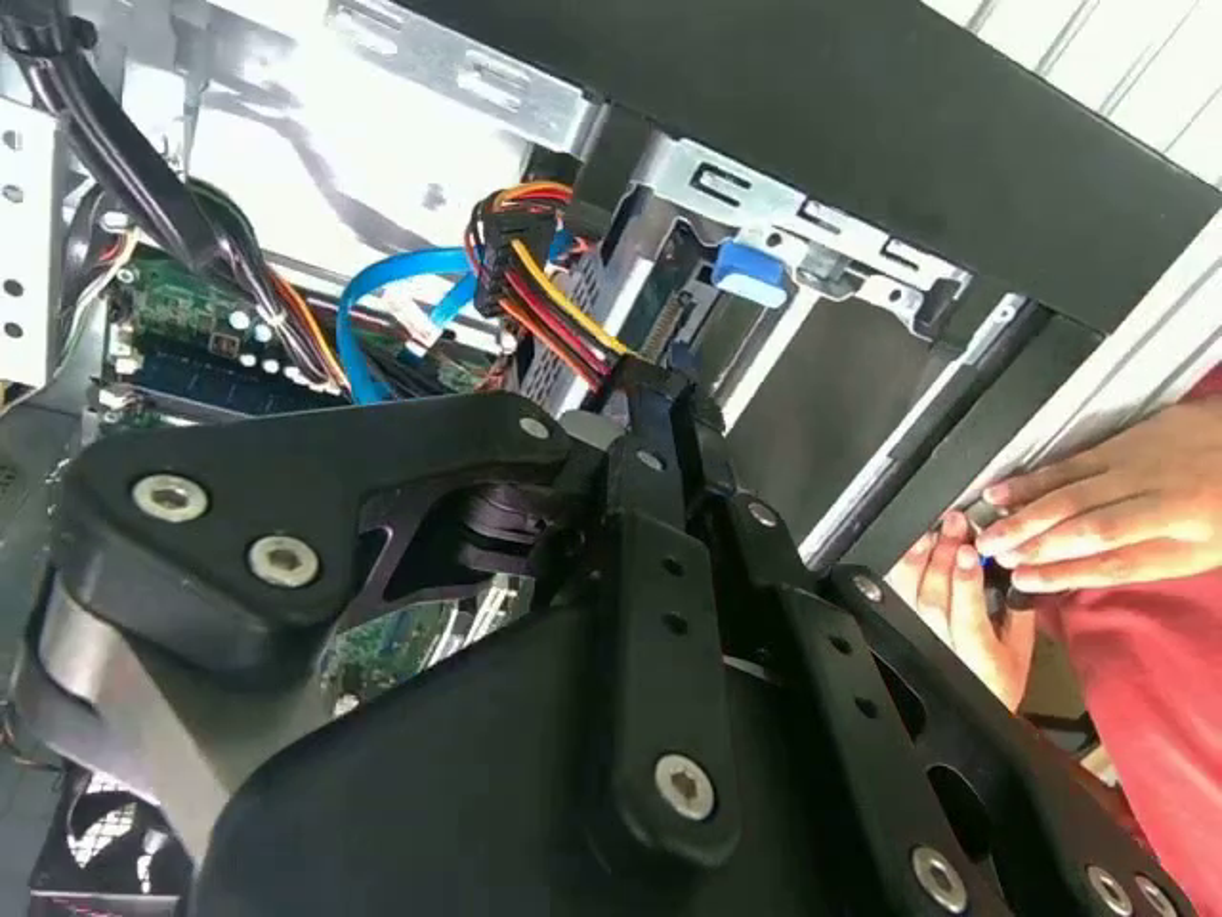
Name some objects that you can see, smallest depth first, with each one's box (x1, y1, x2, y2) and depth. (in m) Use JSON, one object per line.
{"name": "black cable bundle", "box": [0, 0, 221, 273], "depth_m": 0.147}
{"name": "blue cable", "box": [430, 273, 477, 327], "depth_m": 0.264}
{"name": "green circuit board", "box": [128, 258, 399, 359], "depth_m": 0.306}
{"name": "green circuit board", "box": [99, 403, 178, 437], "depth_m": 0.323}
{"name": "green circuit board", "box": [323, 602, 451, 703], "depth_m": 0.461}

